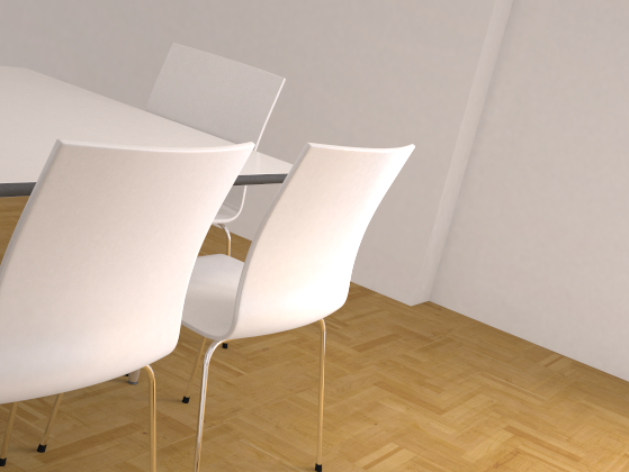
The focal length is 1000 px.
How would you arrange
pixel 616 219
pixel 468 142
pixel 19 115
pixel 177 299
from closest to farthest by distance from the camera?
pixel 177 299, pixel 19 115, pixel 616 219, pixel 468 142

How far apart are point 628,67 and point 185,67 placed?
1806mm

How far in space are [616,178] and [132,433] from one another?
2.36 meters

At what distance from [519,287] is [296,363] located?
52.8 inches

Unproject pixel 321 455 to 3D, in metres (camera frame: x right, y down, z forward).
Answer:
(0.02, 0.59, 2.68)

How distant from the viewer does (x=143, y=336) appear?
1865 mm

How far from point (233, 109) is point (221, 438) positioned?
114 centimetres

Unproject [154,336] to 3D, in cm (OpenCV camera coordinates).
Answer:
(-30, 19, 190)

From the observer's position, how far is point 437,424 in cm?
319

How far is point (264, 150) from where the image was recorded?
478cm

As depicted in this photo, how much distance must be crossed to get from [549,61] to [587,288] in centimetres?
98

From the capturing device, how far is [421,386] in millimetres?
3487

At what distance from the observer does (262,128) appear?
3238 mm

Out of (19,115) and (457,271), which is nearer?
(19,115)

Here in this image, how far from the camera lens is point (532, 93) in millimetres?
4235

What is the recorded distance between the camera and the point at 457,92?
4225 millimetres

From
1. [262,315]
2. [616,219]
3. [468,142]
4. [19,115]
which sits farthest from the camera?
[468,142]

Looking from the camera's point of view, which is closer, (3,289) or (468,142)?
(3,289)

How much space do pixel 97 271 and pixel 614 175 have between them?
2886 mm

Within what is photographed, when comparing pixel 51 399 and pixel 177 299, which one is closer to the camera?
pixel 177 299

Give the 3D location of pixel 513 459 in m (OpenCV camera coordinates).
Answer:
(0.62, 0.70, 3.05)

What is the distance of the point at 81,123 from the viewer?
2767mm

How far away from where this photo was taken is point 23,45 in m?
5.58
